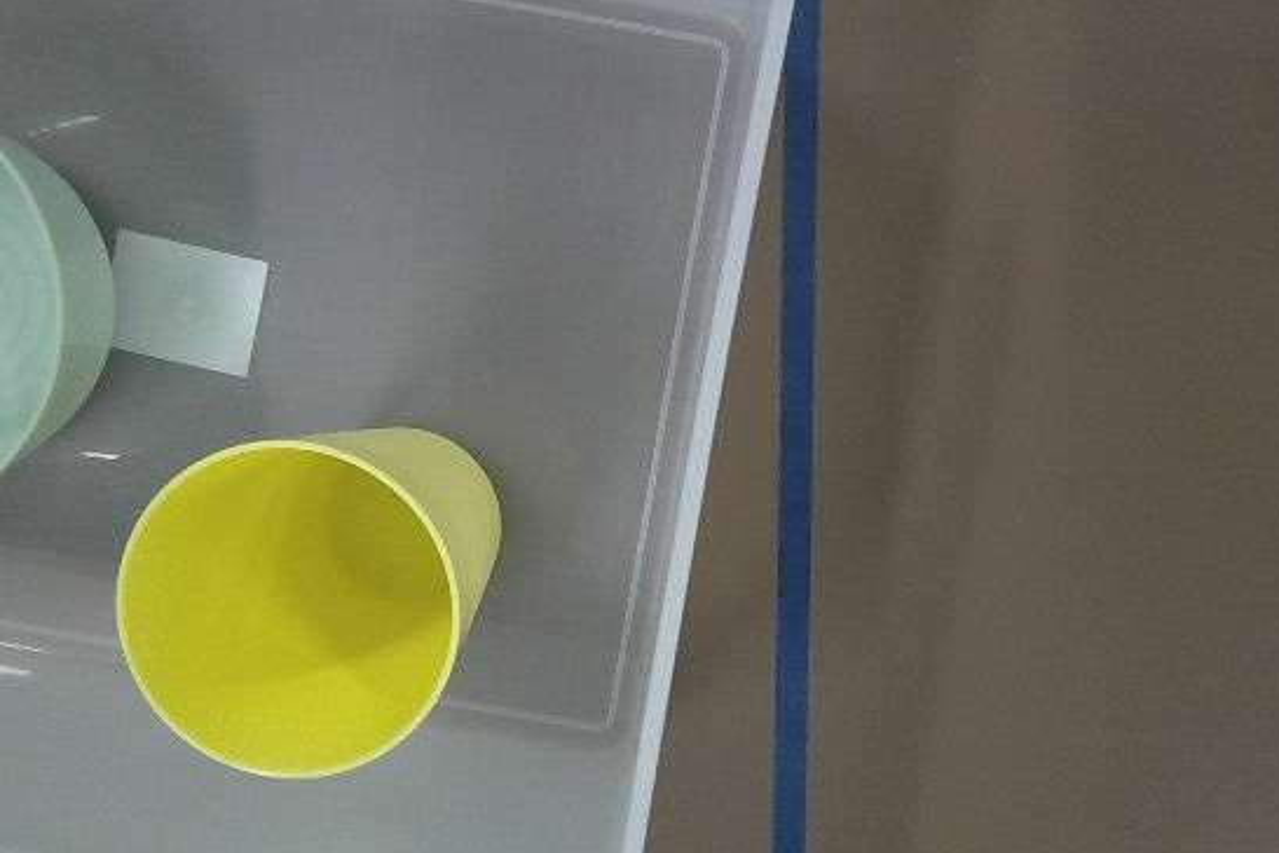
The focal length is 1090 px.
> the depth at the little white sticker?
320 millimetres
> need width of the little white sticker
42 millimetres
